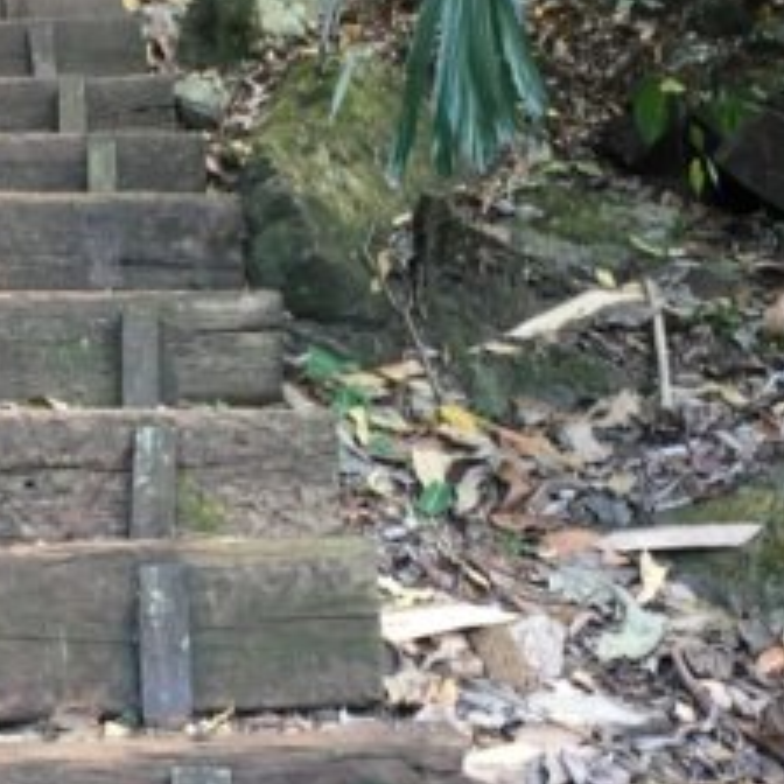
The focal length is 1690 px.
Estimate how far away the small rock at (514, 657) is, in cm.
287.0
